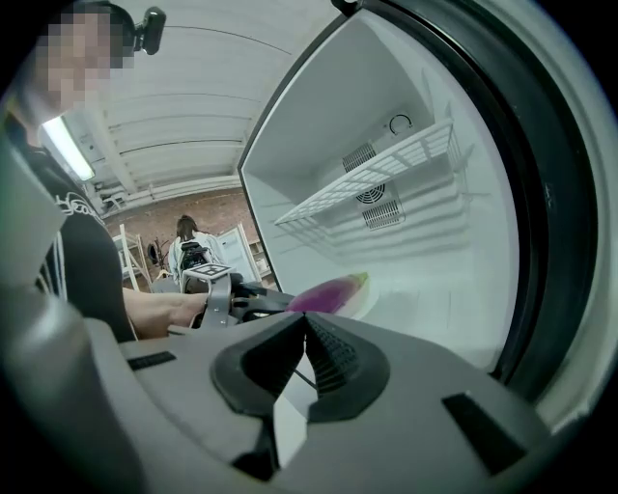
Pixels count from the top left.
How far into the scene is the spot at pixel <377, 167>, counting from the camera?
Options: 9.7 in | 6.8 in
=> 6.8 in
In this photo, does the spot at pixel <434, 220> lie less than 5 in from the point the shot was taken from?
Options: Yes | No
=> No
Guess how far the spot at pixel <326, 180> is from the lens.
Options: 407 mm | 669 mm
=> 407 mm
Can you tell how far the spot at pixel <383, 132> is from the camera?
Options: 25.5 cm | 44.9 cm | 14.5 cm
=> 25.5 cm
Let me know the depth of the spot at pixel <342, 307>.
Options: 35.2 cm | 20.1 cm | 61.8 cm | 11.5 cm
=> 20.1 cm
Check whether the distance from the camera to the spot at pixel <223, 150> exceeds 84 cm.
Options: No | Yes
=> Yes
